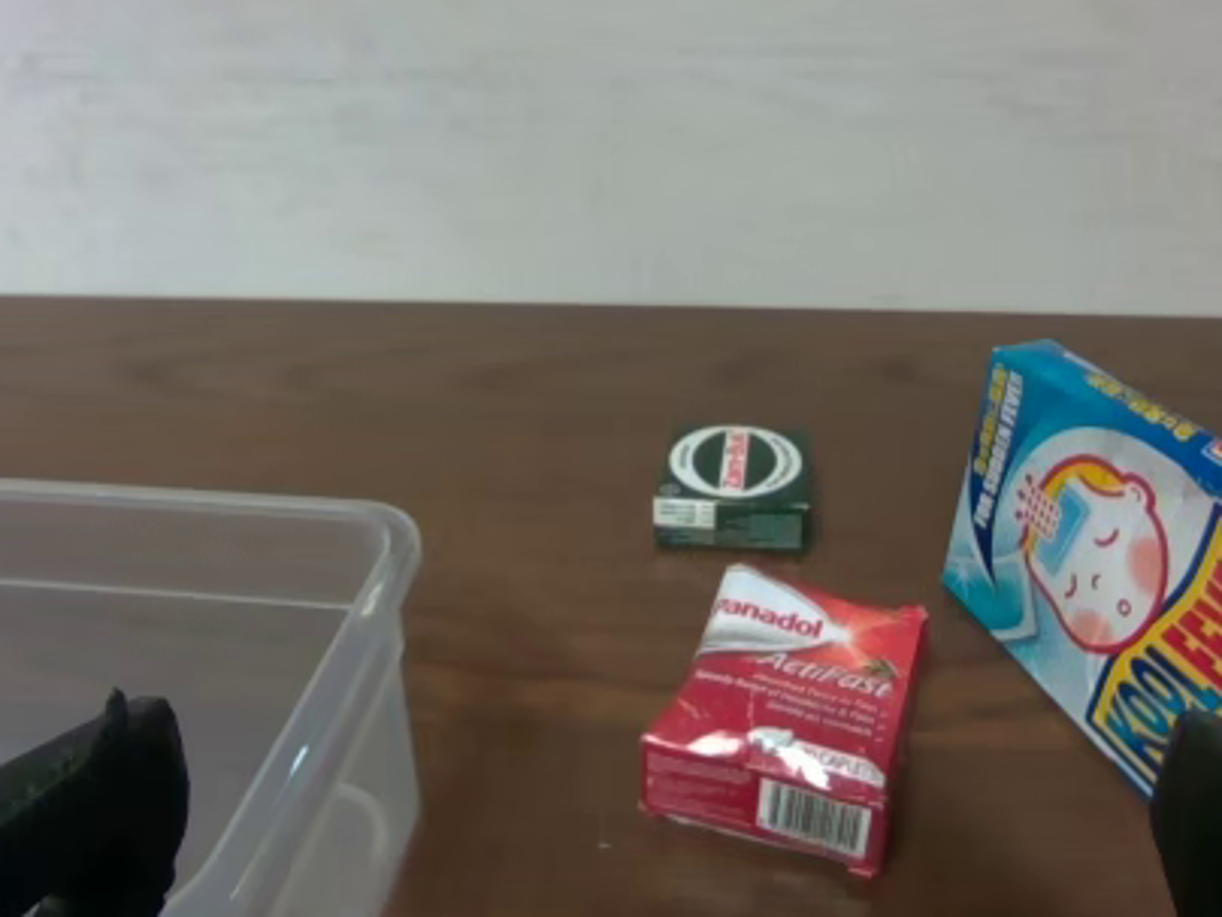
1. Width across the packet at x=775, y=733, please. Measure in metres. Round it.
~0.06 metres.
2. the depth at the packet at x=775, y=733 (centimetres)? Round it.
~27 centimetres.
